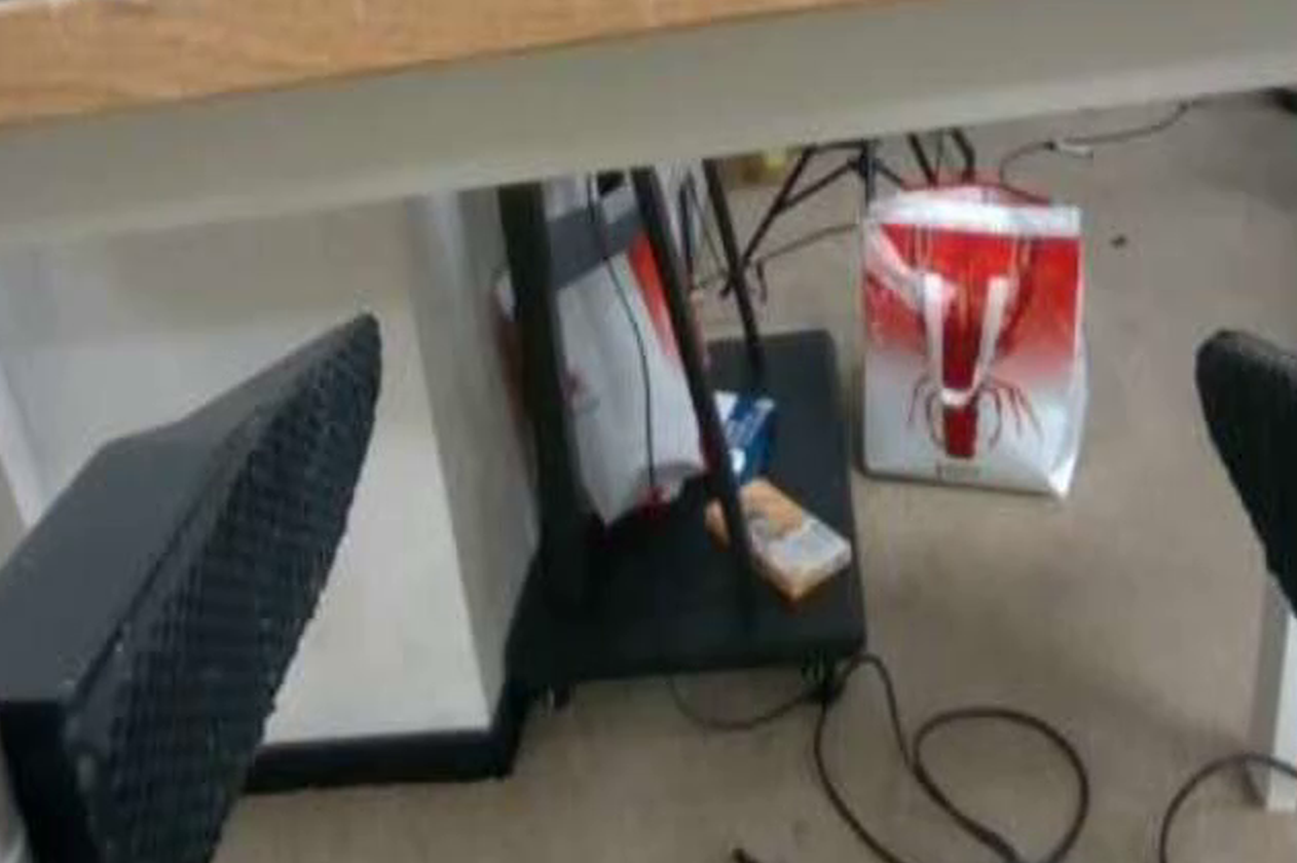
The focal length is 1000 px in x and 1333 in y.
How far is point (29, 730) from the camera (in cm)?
7.0
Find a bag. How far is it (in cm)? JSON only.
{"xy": [977, 385], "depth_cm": 138.1}
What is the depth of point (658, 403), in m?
1.27
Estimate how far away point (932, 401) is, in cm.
140.2
